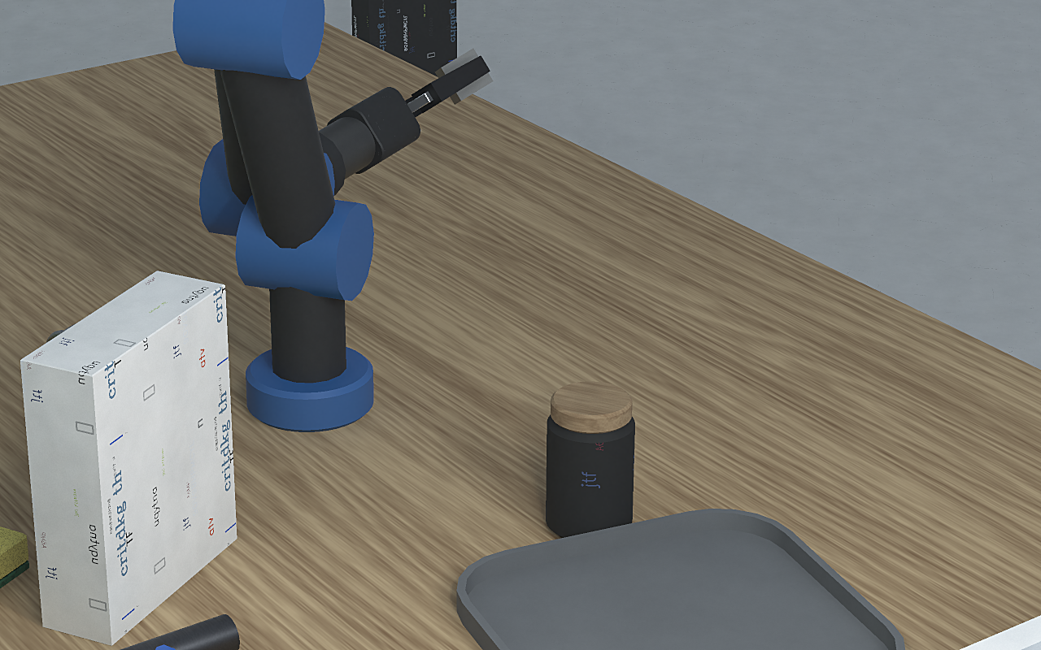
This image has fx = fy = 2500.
Prompt: Depth reading at the surface at (288, 307) (feet)?
Response: 6.4 feet

Prompt: Depth reading at the surface at (315, 392) (feet)?
Response: 6.5 feet

Prompt: Depth reading at the surface at (616, 285) (feet)?
Response: 7.4 feet

Prompt: Depth reading at the box at pixel (130, 454) (feet)?
Response: 5.5 feet

